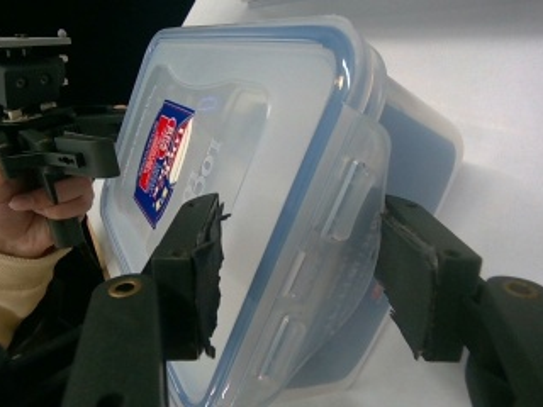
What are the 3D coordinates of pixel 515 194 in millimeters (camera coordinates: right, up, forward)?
(85, 3, 130)

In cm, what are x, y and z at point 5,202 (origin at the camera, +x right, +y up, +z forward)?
(-19.8, 0.1, 27.1)

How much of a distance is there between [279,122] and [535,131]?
9.8cm

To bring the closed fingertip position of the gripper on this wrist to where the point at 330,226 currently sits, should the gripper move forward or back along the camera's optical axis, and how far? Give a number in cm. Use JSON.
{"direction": "back", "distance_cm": 2.7}

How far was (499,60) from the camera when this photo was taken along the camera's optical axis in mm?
151

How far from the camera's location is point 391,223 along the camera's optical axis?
0.089 m

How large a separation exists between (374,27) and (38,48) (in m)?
0.241

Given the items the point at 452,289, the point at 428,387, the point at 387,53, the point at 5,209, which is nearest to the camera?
the point at 452,289

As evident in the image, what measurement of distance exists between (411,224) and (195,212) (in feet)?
0.161

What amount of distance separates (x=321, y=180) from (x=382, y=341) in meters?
0.083

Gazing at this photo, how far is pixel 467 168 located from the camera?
0.475 ft

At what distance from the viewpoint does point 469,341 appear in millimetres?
69

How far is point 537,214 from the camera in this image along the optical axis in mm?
123

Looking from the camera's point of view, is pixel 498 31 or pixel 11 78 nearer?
pixel 498 31

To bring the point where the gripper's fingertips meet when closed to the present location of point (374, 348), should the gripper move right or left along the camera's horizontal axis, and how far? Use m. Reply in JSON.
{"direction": "right", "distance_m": 0.030}

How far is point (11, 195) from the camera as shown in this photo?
26.7cm

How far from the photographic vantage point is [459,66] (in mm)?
163

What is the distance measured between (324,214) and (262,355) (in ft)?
0.122

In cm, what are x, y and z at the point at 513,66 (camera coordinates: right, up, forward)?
(9.6, 5.4, 14.6)

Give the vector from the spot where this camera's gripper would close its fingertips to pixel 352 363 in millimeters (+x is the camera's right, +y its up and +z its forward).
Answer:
(21, -51, 20)

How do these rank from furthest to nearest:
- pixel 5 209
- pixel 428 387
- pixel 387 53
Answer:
pixel 5 209 > pixel 387 53 > pixel 428 387

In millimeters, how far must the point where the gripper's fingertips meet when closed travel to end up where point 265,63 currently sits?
53

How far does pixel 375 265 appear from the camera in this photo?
103 mm

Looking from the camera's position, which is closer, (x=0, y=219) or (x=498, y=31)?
(x=498, y=31)

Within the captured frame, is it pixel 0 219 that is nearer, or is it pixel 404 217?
pixel 404 217

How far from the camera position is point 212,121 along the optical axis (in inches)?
6.10
